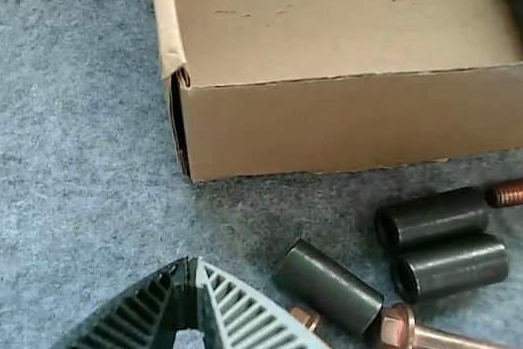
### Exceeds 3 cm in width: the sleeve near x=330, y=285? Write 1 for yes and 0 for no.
0

